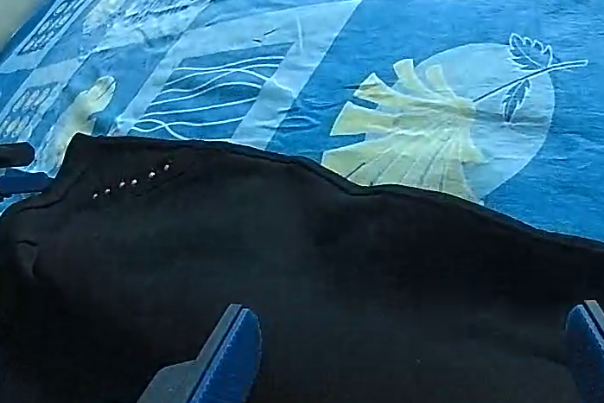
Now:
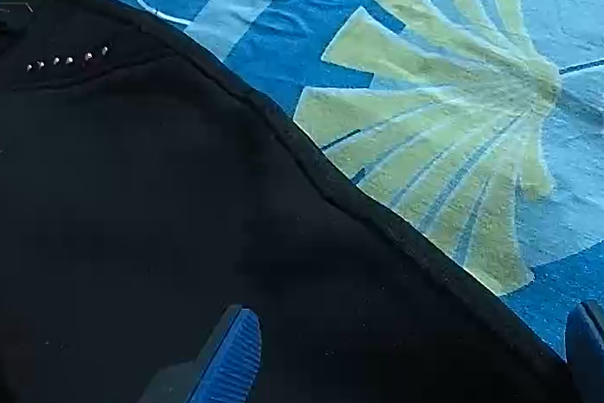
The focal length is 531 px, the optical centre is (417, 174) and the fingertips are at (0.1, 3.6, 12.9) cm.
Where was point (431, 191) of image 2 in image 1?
[415, 177]
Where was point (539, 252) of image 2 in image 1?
[483, 189]
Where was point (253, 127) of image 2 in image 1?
[297, 172]
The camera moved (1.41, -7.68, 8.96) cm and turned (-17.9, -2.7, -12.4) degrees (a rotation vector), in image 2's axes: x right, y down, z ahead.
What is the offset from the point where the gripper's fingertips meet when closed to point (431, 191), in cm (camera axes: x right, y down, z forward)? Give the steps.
Match in image 1: (415, 177)
Lens distortion: small
With the camera's turn undone = (415, 177) rotated by (17.9, 2.7, 12.4) degrees = (459, 9)
Shift in y = 9 − 191 = -182 px
Pixels from centre = 9 − 174 = -165 px
Depth = (focal length × move down − pixels from centre × move ahead) / shift = (531 × (-7.68) − (-165) × 8.96) / (-182) = (-4078.08 − (-1478.4)) / (-182) = -2599.68 / (-182) = 14.3 cm
Right of the camera = (x − centre x) × depth / focal length = (431 − 417) × 14.3 / 531 = 0.4 cm
Down from the camera = (y − centre y) × depth / focal length = (191 − 174) × 14.3 / 531 = 0.5 cm
From the fingertips = (right, down, depth) − fingertips = (0.4, 0.5, 14.3) − (0.1, 3.6, 12.9) = (0.3, -3.1, 1.4) cm
Would the fingertips close on that exact spot? no
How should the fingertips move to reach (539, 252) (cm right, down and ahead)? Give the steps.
Match in image 1: (483, 189)
Lens distortion: small
With the camera's turn undone = (483, 189) rotated by (17.9, 2.7, 12.4) degrees = (525, 37)
Shift in y = 37 − 252 = -215 px
Pixels from centre = 37 − 174 = -137 px
Depth = (focal length × move down − pixels from centre × move ahead) / shift = (531 × (-7.68) − (-137) × 8.96) / (-215) = (-4078.08 − (-1227.52)) / (-215) = -2850.56 / (-215) = 13.3 cm
Right of the camera = (x − centre x) × depth / focal length = (539 − 417) × 13.3 / 531 = 3.1 cm
Down from the camera = (y − centre y) × depth / focal length = (252 − 174) × 13.3 / 531 = 2.0 cm
From the fingertips = (right, down, depth) − fingertips = (3.1, 2.0, 13.3) − (0.1, 3.6, 12.9) = (3.0, -1.6, 0.4) cm
Would the fingertips close on that exact spot? maybe
